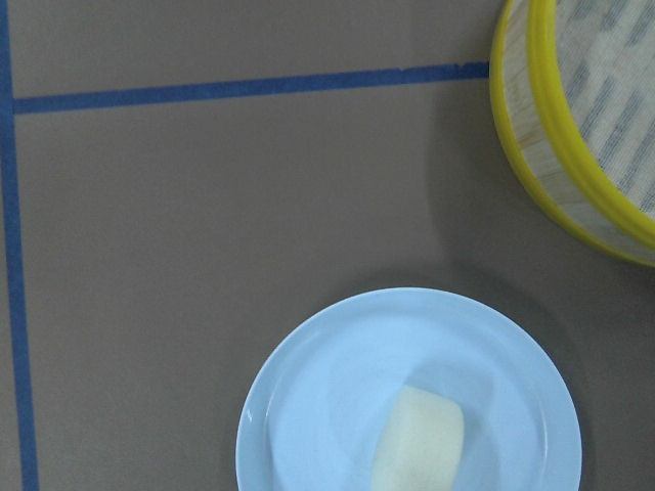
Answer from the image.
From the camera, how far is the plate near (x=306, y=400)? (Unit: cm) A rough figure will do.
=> Approx. 27 centimeters.
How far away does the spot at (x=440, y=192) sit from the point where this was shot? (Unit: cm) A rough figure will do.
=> Approx. 27 centimeters.
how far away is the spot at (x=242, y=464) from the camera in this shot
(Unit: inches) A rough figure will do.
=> Approx. 10 inches.
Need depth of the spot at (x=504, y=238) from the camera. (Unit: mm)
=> Approx. 270 millimeters.
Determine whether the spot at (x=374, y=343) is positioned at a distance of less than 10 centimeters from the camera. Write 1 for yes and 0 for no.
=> 0
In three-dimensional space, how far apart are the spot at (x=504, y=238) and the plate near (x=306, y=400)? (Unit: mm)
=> Approx. 145 millimeters.
